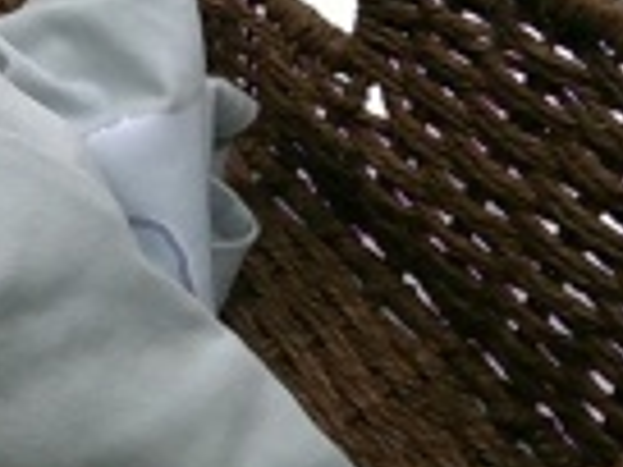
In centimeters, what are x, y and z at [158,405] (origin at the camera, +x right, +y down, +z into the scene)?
(-2.9, 3.2, 18.7)

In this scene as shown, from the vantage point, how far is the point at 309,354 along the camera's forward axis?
272 millimetres

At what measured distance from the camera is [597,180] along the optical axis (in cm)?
22.0

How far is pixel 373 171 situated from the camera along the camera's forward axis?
0.913 feet

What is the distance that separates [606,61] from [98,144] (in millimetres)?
106

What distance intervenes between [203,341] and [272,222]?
11.5cm

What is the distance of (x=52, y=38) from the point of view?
0.21 meters

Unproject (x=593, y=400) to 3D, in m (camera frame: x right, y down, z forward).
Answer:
(0.065, 0.039, 0.241)

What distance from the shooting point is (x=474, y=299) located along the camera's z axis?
0.27 metres

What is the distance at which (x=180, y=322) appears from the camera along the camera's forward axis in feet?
0.64

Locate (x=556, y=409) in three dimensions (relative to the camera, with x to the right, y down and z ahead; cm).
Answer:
(6.0, 4.3, 25.5)

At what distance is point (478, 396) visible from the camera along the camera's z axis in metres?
0.27

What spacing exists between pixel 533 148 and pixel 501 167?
0.01 metres

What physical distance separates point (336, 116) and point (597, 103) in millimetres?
85

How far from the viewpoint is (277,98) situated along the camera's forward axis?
0.30 m

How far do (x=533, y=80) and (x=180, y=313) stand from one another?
9.6cm

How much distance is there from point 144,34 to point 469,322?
12.0 cm

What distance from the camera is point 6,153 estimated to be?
18.2 centimetres
